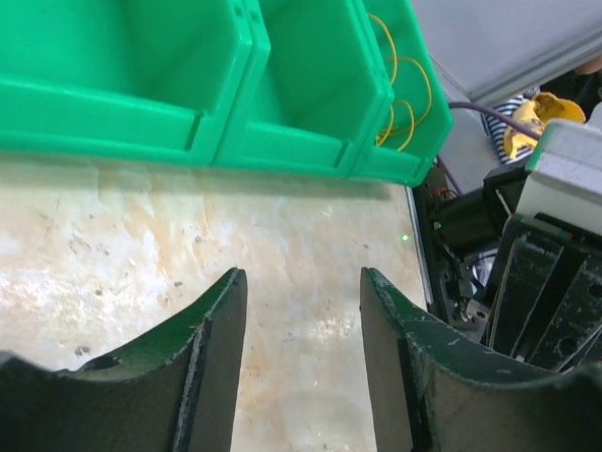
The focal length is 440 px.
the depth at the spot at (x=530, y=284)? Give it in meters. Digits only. 0.223
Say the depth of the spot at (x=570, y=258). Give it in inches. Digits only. 8.5
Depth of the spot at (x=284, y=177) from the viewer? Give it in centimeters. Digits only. 31.9
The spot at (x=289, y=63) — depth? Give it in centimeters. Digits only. 34.0
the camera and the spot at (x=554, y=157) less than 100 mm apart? no
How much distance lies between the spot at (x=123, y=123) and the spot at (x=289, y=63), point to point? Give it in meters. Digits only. 0.185
